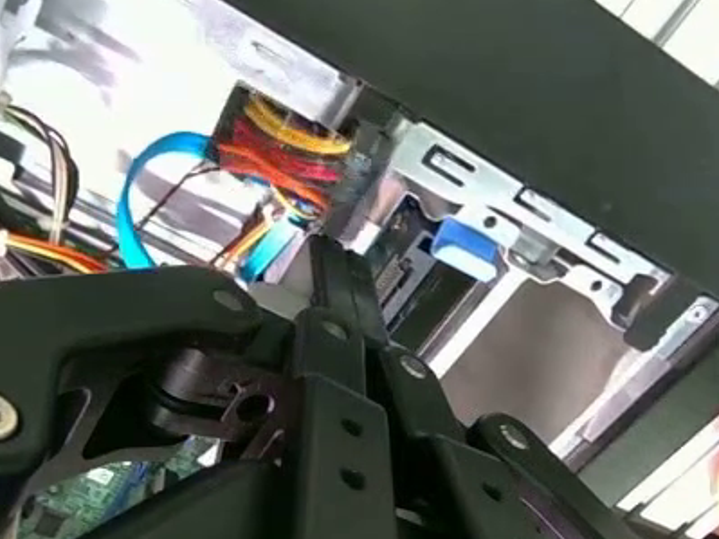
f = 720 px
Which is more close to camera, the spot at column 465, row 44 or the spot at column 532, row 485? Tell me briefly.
The spot at column 532, row 485.

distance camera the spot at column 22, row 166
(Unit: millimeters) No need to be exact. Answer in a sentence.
It's about 318 mm away.

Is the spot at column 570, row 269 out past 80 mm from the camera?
yes

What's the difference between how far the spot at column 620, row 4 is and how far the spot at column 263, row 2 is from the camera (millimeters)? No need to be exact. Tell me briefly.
Estimated 179 mm.

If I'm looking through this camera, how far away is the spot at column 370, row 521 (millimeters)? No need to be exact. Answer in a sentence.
The spot at column 370, row 521 sits about 76 mm away.

